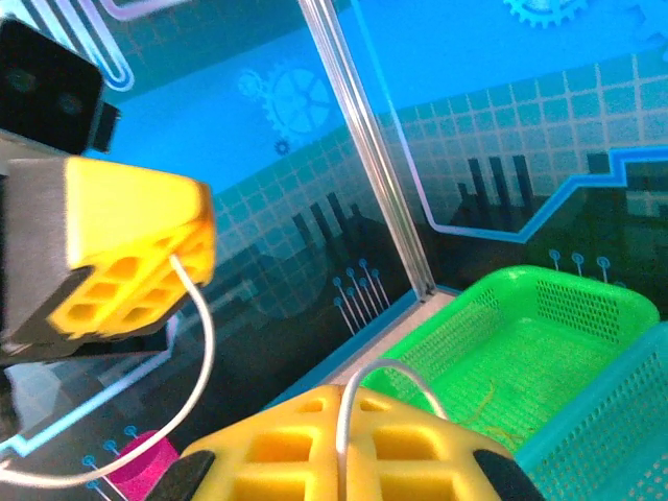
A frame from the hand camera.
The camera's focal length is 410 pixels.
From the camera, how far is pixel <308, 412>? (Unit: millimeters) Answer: About 78 millimeters.
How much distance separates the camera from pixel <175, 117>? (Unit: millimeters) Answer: About 657 millimeters from the camera.
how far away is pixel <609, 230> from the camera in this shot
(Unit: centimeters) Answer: Somewhere near 55 centimeters.
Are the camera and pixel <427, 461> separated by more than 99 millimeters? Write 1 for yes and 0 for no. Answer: 0
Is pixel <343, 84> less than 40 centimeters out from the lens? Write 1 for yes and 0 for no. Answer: 0
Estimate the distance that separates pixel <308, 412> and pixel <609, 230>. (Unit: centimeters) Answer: About 61 centimeters apart.
